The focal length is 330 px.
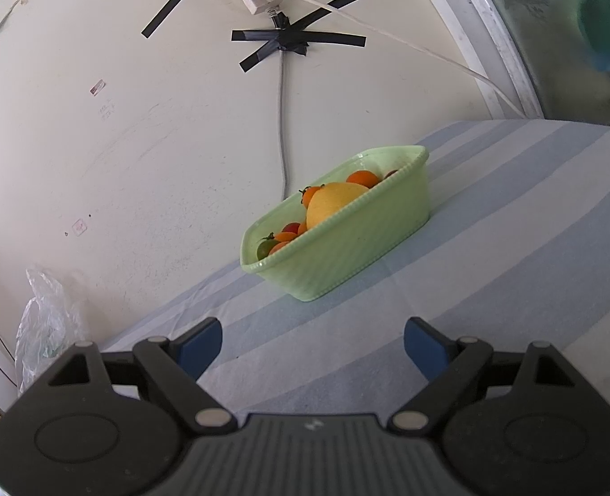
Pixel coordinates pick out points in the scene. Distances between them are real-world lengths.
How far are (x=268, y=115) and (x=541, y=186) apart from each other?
397mm

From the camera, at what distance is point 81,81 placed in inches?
16.87

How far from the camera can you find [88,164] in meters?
0.484

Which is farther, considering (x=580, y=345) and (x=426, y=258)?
(x=426, y=258)

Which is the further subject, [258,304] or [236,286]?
[236,286]

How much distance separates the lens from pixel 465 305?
0.157 metres

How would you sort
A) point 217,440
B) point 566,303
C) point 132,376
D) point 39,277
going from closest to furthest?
point 217,440 < point 132,376 < point 566,303 < point 39,277

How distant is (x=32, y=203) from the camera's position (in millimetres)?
497

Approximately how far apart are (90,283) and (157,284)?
0.513 feet

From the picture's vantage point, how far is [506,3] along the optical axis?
318 millimetres

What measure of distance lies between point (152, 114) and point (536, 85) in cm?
61.1

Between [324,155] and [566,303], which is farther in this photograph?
[324,155]

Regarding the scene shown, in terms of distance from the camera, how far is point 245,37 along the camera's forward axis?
0.429m

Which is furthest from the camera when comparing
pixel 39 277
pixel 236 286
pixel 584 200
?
pixel 39 277

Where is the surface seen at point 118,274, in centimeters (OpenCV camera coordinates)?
(-35.3, 5.0, 56.3)

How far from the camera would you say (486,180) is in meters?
0.248

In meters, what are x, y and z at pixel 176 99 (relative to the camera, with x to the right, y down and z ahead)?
(-0.202, -0.231, 0.460)

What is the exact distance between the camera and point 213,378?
240mm

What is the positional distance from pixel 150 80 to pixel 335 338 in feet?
1.588

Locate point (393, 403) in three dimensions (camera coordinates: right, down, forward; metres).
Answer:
(0.039, 0.070, 0.135)

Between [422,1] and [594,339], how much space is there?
551mm

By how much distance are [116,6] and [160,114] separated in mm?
230

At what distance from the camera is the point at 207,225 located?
1.765 ft
